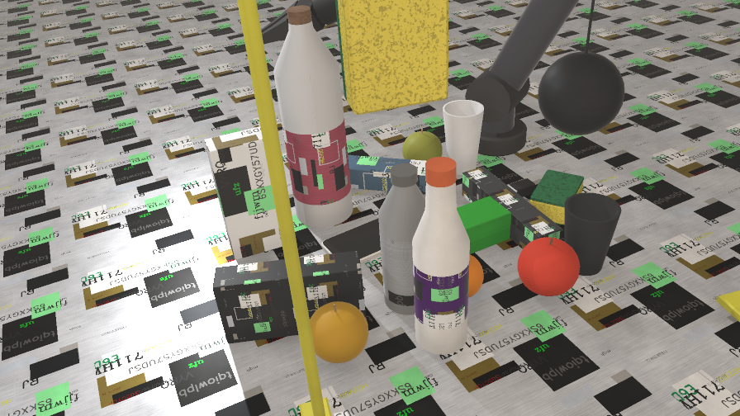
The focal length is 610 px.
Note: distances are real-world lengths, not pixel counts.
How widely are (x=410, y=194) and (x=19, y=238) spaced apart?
648 millimetres

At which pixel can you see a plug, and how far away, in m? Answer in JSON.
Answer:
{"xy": [523, 186], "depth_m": 0.937}

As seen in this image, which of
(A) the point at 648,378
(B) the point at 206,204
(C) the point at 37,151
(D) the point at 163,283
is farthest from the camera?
(C) the point at 37,151

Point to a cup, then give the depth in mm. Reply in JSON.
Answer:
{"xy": [462, 132], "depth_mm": 960}

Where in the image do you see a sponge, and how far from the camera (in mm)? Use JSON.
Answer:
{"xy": [556, 193], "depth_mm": 883}

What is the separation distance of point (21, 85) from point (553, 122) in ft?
4.841

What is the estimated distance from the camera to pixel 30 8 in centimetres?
211.2

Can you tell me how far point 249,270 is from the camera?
700 millimetres

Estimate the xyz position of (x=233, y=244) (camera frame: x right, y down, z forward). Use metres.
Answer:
(-0.189, 0.051, 0.847)

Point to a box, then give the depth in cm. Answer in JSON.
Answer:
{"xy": [244, 191], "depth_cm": 81.2}

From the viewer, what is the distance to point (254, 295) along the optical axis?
0.691m

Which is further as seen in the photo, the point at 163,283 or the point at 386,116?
the point at 386,116

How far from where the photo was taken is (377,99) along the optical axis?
357 millimetres

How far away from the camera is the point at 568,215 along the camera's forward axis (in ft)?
2.463

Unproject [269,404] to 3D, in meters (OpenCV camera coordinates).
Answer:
(-0.107, 0.209, 0.651)

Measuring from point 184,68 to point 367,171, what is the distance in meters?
0.771

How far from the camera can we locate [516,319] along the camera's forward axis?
2.398 feet

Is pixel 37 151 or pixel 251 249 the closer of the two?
pixel 251 249

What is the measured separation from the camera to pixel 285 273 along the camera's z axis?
69.1 centimetres

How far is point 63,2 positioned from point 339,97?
1.784 m

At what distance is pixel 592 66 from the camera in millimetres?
398
